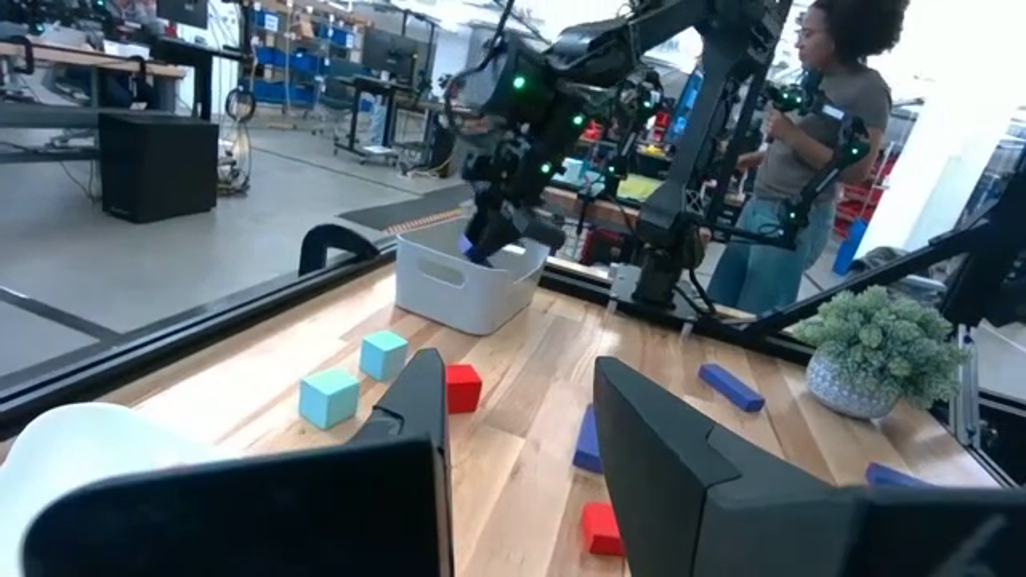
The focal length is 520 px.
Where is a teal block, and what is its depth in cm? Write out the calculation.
Position in the image: (329, 390)
Edges: (300, 399), (358, 399)
Size in pixels = 358 − 300 = 58 px
Actual size ≈ 4.0 cm
Depth = focal length × actual size ÷ size in pixels = 520 × 4.0 ÷ 58 = 35.9 cm
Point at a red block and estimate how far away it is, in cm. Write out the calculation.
Position in the image: (460, 375)
Edges: (464, 364), (464, 412)
Size in pixels = 412 − 364 = 48 px
Actual size ≈ 3.9 cm
Depth = focal length × actual size ÷ size in pixels = 520 × 3.9 ÷ 48 = 42.2 cm
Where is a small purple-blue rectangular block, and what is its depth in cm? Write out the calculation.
Position in the image: (746, 399)
Edges: (701, 366), (760, 409)
Size in pixels = √((760 − 701)² + (409 − 366)²) = 73 px
Actual size ≈ 7.7 cm
Depth = focal length × actual size ÷ size in pixels = 520 × 7.7 ÷ 73 = 54.8 cm
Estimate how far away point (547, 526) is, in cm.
32.8
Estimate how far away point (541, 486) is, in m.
0.363
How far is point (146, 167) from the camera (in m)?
2.786
